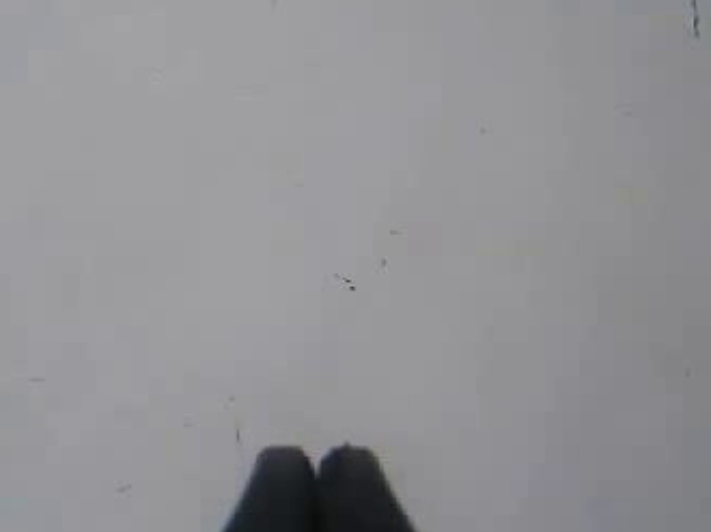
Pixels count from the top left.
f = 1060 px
Query: Estimate the true distance between the surface at 354,492 and the surface at 263,434.
Result: 0.200 m
Query: Work out how far the surface at 578,395 is from the camera's viewpoint.
Result: 0.325 m
Query: Estimate the distance from the camera to the surface at 496,354.
Result: 0.331 m
Query: Which is farther from the spot the photo was taken from, the surface at 509,205 or the surface at 375,455?
Result: The surface at 509,205
Query: What's the distance to the surface at 263,434 from the camera position?
Result: 0.302 m
Query: How far back from the lens is the surface at 681,408?
Result: 0.328 m
Query: Camera-to-surface at 354,492 range?
Result: 0.105 m
